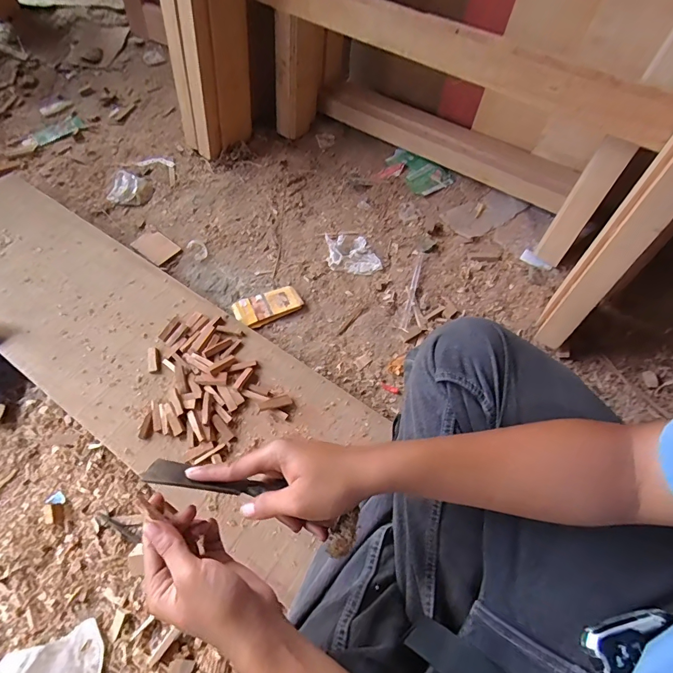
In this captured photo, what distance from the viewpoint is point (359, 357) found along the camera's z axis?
727 millimetres

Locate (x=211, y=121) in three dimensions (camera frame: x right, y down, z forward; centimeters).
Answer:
(-27.5, -47.2, 89.5)

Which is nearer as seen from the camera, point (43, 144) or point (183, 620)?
point (183, 620)

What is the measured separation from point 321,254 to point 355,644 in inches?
25.68

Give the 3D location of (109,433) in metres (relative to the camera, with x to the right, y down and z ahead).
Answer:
(-0.337, 0.145, 0.608)

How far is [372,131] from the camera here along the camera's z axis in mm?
996

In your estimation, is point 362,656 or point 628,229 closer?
point 362,656

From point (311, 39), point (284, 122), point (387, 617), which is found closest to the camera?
point (387, 617)

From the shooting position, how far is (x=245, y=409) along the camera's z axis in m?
0.63

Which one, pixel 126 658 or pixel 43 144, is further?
pixel 43 144

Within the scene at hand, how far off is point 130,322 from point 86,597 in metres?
0.41

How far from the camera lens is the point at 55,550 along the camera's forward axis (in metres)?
0.58

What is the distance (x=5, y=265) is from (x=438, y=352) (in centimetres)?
80.2

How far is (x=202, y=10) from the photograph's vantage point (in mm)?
743

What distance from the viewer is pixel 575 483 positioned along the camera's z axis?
33.6 centimetres

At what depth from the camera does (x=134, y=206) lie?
2.987 ft

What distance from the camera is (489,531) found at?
1.291ft

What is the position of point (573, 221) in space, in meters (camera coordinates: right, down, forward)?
(0.447, -0.216, 0.772)

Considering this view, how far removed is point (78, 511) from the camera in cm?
60.1

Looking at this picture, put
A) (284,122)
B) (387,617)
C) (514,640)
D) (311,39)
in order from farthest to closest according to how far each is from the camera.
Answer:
(284,122) > (311,39) > (387,617) > (514,640)

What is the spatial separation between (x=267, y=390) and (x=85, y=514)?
31.6 centimetres

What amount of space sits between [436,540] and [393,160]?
34.18 inches

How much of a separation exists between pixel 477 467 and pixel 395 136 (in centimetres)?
85.1
